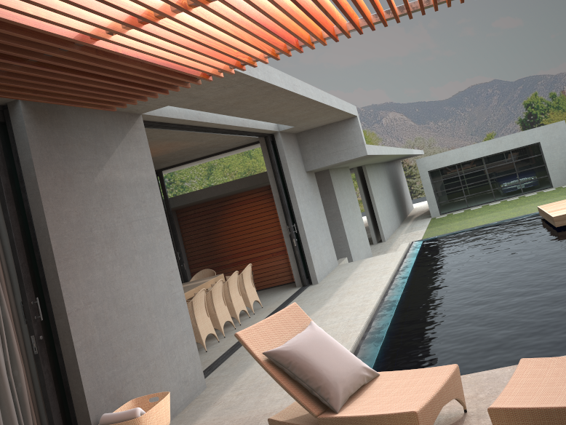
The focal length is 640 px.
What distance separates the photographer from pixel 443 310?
325 inches

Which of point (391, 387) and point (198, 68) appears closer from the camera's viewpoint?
point (391, 387)

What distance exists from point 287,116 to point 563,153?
2068 centimetres

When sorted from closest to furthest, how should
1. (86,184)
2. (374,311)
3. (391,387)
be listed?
(391,387)
(86,184)
(374,311)

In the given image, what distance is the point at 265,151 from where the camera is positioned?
13614 mm

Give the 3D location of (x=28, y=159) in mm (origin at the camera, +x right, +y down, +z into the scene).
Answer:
(-2170, -457, 5592)

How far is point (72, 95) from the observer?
5.27 meters

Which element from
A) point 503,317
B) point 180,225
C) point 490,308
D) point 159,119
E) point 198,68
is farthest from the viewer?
point 180,225

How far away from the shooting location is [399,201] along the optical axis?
32.6 meters

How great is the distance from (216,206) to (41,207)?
1321 centimetres

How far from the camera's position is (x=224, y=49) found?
16.2 ft

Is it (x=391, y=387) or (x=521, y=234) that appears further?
(x=521, y=234)

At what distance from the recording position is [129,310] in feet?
21.4

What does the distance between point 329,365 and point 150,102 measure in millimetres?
4085

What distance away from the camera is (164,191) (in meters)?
15.2

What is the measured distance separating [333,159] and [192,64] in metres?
9.71

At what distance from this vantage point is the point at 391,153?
19757mm

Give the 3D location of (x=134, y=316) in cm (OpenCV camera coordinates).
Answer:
(-146, 101, 658)

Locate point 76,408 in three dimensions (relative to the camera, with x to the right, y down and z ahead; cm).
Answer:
(-171, 160, 565)

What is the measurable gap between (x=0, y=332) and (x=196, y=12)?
10.4 ft

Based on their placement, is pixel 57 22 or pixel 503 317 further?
pixel 503 317

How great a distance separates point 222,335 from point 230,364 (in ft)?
6.68

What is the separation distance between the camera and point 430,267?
11.8m
